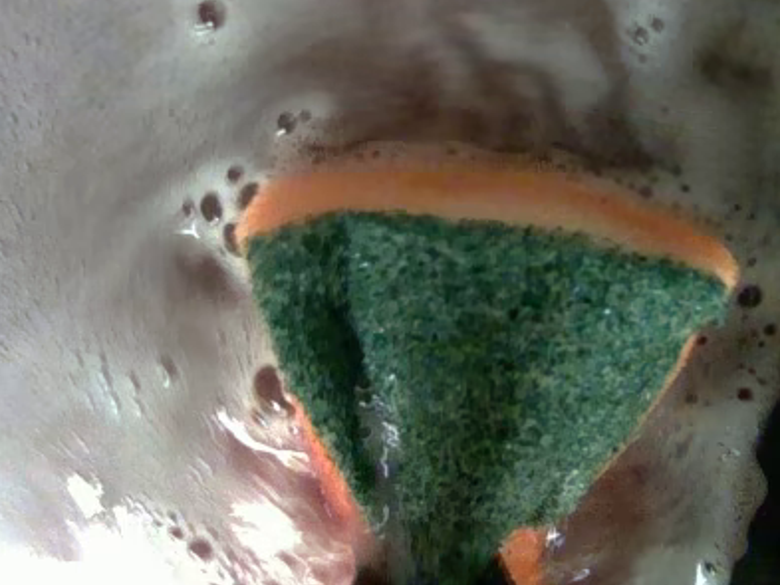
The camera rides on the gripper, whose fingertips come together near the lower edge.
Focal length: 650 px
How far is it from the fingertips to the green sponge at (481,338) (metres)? 0.038m
